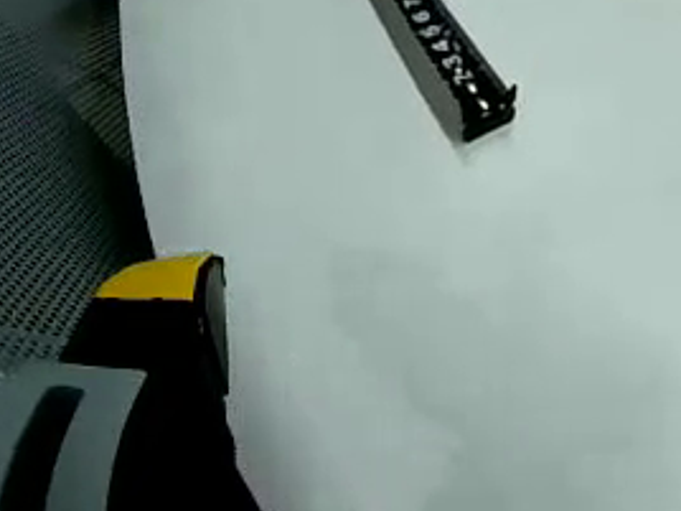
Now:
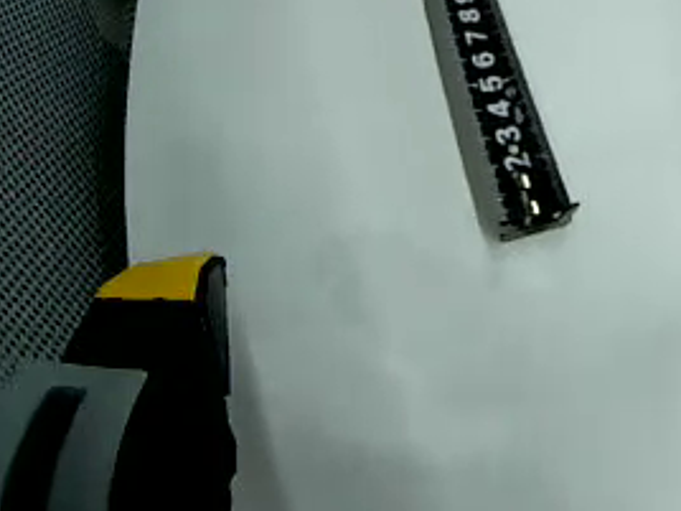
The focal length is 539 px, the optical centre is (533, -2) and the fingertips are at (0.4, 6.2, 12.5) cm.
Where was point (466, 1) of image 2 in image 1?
[414, 5]
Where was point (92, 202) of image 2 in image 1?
[93, 204]
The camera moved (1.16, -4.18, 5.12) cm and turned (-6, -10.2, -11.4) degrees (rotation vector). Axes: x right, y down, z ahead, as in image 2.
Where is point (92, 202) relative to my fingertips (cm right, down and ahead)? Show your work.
Same point in image 1: (93, 204)
Lens distortion: too large to triangulate
Depth by eye ≈ 14.2 cm
Right of the camera ≈ -16.7 cm
Down from the camera ≈ 7.7 cm
From the fingertips = (right, down, depth) − fingertips = (-16.7, 7.7, 14.2) − (0.4, 6.2, 12.5) = (-17.1, 1.5, 1.7) cm
If I closed now, would that point be between the fingertips? no
